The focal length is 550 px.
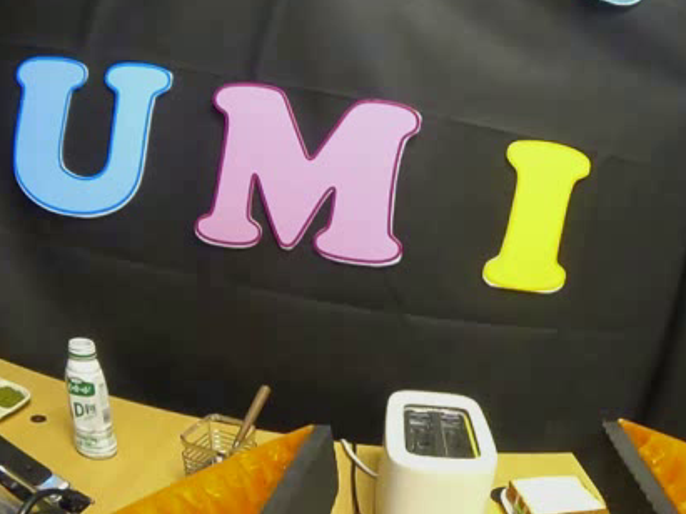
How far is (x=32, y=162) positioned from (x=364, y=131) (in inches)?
25.27

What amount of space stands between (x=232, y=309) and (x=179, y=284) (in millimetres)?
111

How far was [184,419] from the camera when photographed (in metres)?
0.88

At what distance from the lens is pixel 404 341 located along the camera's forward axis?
96.6cm

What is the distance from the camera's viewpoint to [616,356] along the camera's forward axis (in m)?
0.97

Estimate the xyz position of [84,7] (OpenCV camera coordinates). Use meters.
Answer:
(-0.531, -0.503, 0.842)

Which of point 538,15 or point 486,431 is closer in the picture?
point 486,431

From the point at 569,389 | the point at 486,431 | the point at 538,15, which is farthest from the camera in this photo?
the point at 569,389

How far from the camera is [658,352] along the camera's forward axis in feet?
3.17

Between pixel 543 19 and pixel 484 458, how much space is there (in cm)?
86.0

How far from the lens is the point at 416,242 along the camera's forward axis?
93.6cm

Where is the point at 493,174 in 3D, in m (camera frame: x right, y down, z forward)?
(0.265, -0.165, 0.913)

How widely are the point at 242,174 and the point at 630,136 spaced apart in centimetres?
73.2

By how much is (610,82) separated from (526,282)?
1.549 feet

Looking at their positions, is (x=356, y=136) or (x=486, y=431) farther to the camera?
(x=356, y=136)

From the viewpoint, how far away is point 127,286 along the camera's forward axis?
0.96 meters

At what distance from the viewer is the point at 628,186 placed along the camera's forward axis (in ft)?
2.99

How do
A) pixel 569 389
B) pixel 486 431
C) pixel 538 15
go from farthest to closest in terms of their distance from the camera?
pixel 569 389 > pixel 538 15 > pixel 486 431

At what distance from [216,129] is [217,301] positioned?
344mm

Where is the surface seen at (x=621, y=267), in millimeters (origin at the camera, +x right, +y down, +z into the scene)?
(534, 35, 938)

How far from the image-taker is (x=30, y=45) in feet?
2.73

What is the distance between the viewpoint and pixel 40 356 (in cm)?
97.1

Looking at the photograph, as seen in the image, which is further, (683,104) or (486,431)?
(683,104)
